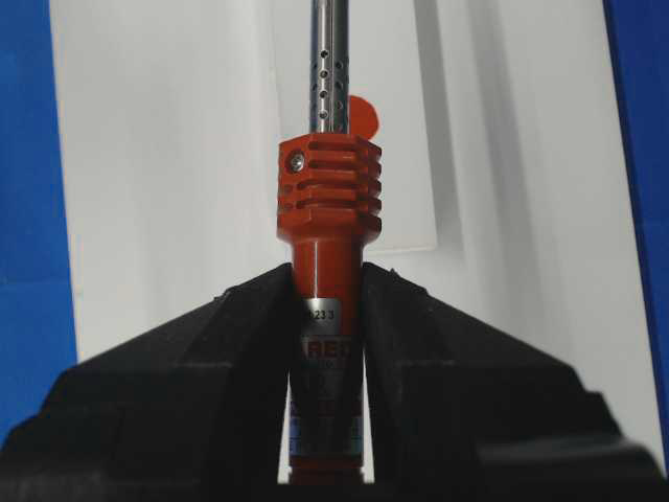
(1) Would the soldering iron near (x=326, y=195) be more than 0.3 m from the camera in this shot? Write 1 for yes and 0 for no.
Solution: 0
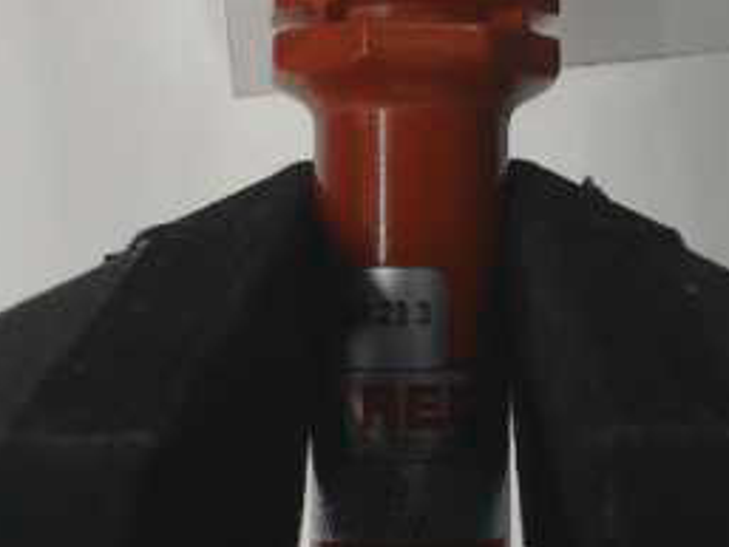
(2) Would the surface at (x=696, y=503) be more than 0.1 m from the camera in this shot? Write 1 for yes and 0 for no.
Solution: 0
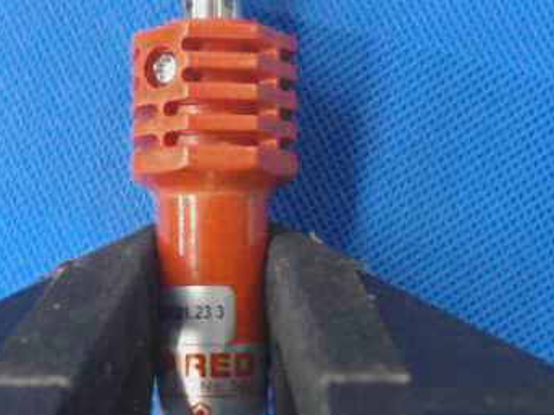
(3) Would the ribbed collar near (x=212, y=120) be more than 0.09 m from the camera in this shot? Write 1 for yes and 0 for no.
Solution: 1
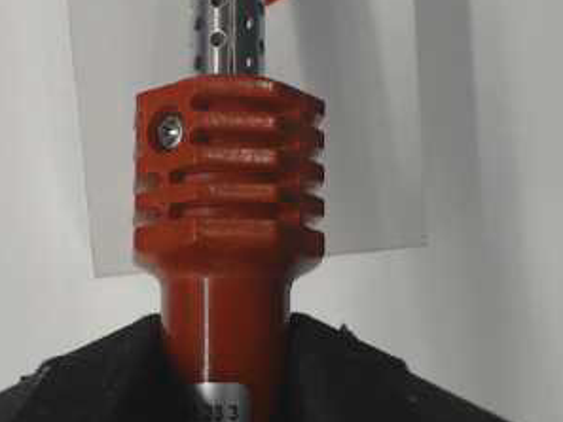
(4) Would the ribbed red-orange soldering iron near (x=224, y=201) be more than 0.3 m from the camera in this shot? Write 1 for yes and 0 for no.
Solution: 0
